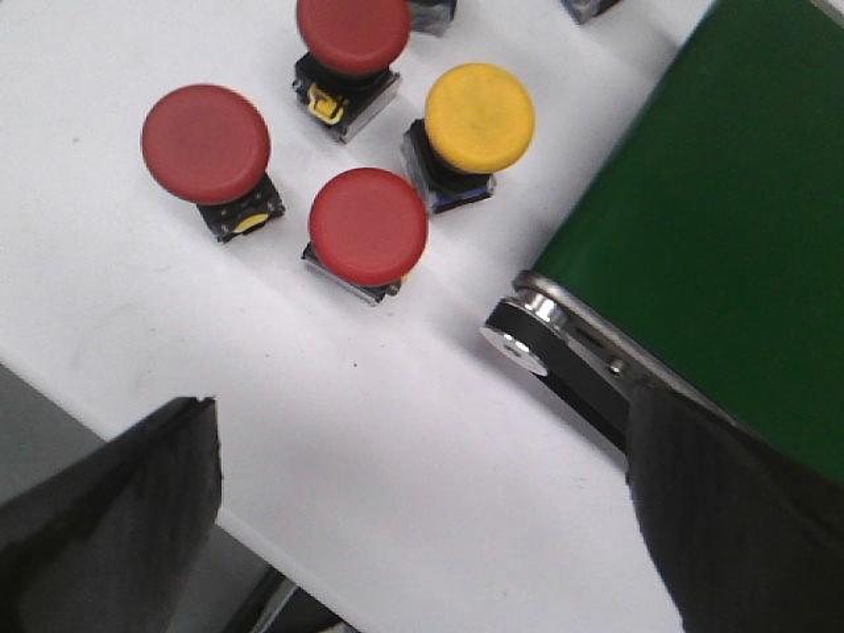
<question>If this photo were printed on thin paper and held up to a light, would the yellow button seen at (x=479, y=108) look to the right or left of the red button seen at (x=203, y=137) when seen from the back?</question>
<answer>left</answer>
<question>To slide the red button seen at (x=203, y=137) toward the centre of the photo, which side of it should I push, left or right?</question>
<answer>left</answer>
